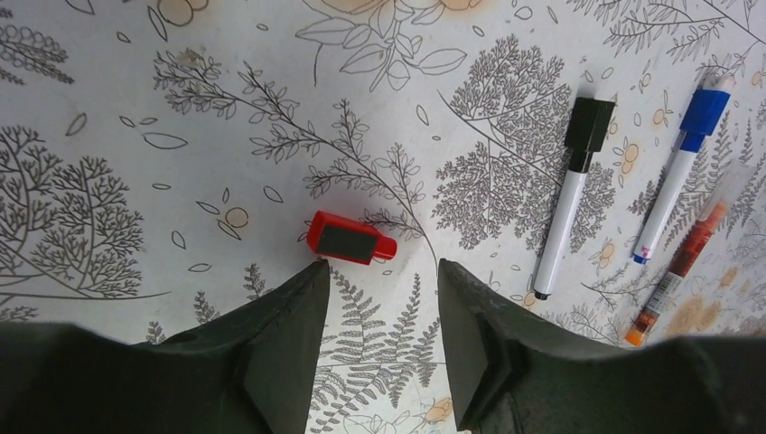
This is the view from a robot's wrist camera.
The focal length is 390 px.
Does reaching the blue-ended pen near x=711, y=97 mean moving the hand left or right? Right, I think.
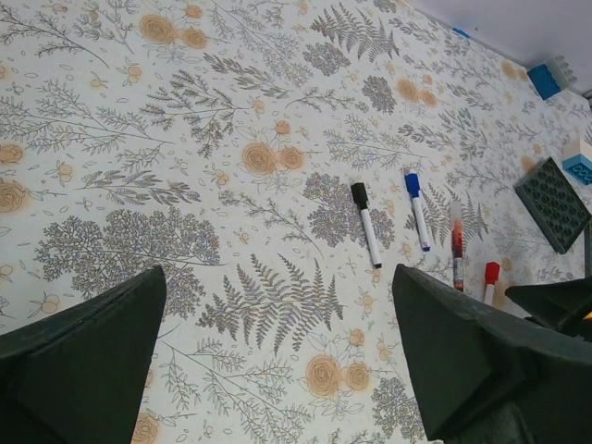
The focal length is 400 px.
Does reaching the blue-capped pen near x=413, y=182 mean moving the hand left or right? Right, I think.
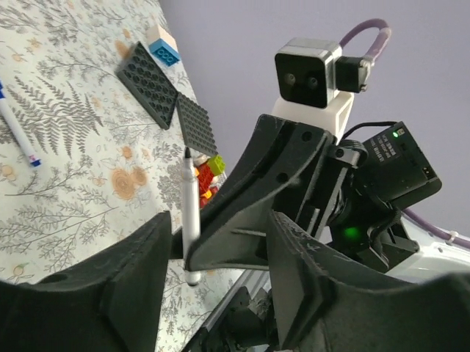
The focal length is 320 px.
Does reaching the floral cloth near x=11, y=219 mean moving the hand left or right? Left, I think.
